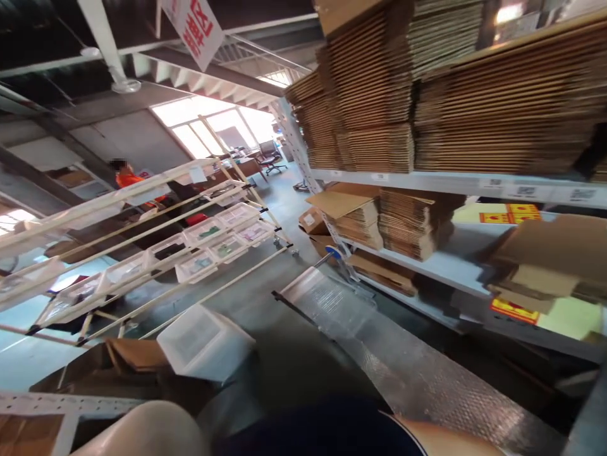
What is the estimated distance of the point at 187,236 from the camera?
5.448 feet

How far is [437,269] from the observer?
79.5 centimetres

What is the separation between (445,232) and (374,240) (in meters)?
0.266

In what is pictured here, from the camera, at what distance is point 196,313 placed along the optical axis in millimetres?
1412

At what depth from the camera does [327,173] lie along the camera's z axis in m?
0.760

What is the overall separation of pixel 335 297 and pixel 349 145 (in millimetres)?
908

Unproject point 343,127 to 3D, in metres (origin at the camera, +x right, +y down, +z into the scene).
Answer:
(0.107, -0.362, 0.535)

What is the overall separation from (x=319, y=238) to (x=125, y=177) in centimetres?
309.3

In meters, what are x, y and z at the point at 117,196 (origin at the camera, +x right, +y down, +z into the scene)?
(-1.130, -0.257, 1.170)

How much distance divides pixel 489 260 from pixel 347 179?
0.643m

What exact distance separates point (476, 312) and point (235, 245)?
5.711 ft

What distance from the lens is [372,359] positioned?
78.4 centimetres

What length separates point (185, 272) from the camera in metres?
1.857

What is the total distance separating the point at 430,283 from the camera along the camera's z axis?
1091 millimetres

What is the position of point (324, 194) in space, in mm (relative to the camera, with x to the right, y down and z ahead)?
(91, -189, 857)

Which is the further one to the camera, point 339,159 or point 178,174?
point 178,174

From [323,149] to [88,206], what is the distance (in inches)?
57.73

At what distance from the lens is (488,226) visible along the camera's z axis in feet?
2.926

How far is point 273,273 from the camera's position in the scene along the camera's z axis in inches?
75.10

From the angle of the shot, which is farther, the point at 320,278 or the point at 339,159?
the point at 320,278
